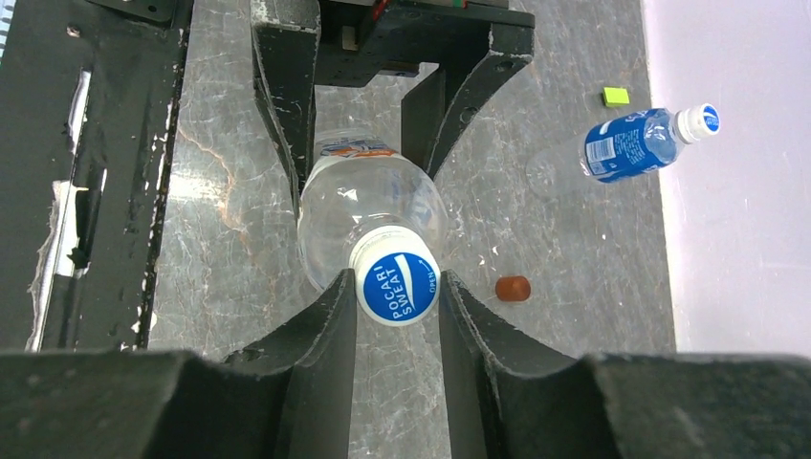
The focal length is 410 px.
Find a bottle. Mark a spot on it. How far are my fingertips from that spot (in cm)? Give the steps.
Where the fingertips would meet: pixel (399, 277), depth: about 15.0 cm
Bottle: pixel (373, 217), depth: about 17.0 cm
Ahead = object depth - fingertip depth = 17.0 - 15.0 = 2.0 cm
Right of the fingertips: about -1.1 cm
Down from the fingertips: about -2.2 cm
Distance = sqrt(ahead^2 + right^2 + down^2) = sqrt(2.0^2 + (-1.1)^2 + (-2.2)^2) = 3.2 cm
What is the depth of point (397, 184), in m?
0.18
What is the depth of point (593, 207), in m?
0.59
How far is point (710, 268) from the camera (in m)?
0.63
